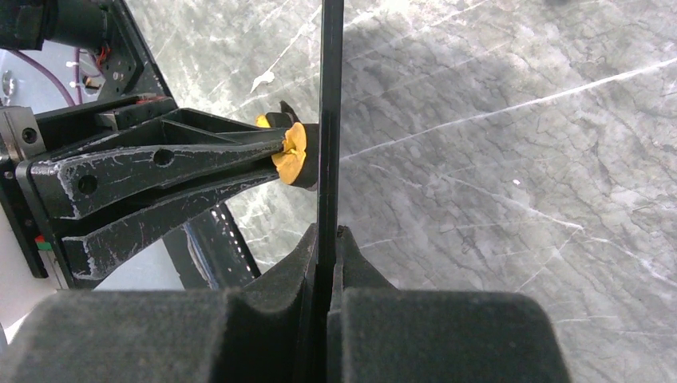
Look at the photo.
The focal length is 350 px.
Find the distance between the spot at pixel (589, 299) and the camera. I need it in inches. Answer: Maybe 8.4 inches.
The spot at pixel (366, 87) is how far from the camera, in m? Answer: Approximately 0.281 metres.
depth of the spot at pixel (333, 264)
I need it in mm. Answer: It's 98 millimetres away.
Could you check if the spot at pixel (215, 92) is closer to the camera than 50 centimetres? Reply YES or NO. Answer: YES
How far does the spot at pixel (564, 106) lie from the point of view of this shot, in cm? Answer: 21.2 centimetres.
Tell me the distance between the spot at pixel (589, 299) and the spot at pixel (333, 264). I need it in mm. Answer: Around 199 millimetres, point to point.
